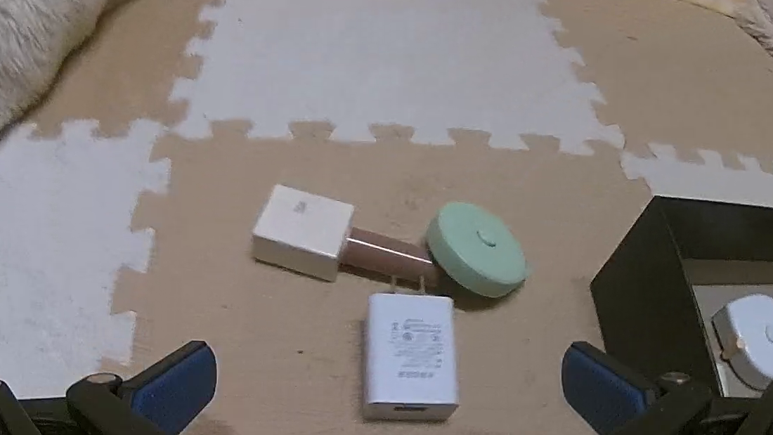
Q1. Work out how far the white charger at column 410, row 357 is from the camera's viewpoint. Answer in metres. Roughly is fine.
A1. 0.20

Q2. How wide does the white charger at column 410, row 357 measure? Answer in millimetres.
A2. 36

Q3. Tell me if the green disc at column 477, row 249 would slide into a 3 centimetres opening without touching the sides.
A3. Nope

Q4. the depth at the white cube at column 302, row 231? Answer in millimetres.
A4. 229

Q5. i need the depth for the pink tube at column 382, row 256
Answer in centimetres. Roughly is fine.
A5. 23

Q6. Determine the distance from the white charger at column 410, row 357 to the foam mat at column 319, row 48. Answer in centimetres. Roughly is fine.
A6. 24

